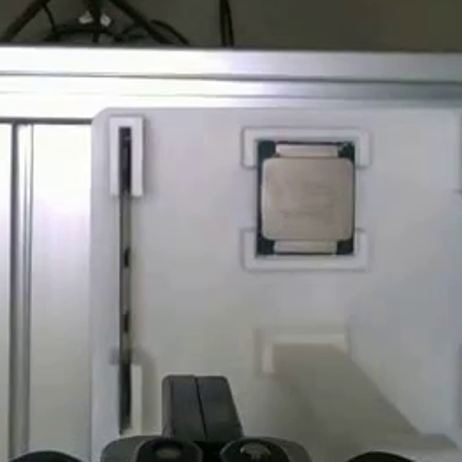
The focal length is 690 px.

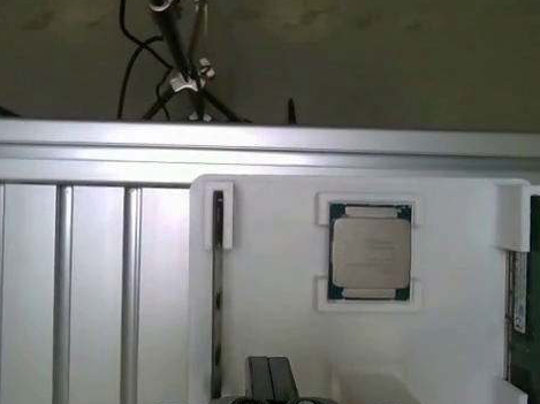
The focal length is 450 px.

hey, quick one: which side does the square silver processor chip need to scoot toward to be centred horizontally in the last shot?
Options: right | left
left
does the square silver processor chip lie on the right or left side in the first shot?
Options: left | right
right
